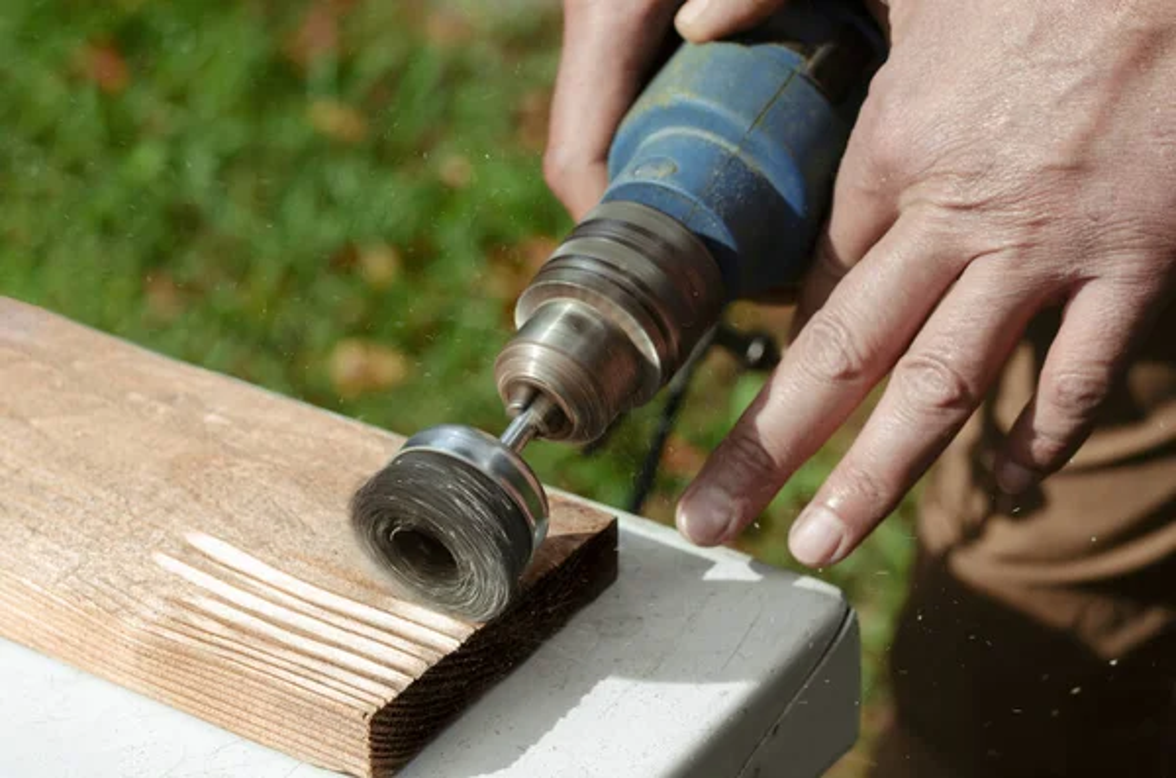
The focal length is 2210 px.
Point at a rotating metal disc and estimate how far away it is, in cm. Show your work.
Position in the image: (453, 520)
Edges: (398, 453), (512, 598)
Apparent size = sqrt((512 - 398)^2 + (598 - 453)^2) = 184 px
Physical size ≈ 4.3 cm
Depth = focal length * physical size / apparent size = 2210 * 4.3 / 184 = 51.6 cm
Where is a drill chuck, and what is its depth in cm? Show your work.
Position in the image: (608, 320)
Edges: (514, 414), (685, 228)
Apparent size = sqrt((685 - 514)^2 + (414 - 228)^2) = 253 px
Physical size ≈ 6.4 cm
Depth = focal length * physical size / apparent size = 2210 * 6.4 / 253 = 55.9 cm
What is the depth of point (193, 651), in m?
0.502
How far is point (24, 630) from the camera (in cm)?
52.2
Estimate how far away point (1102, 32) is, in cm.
55.6
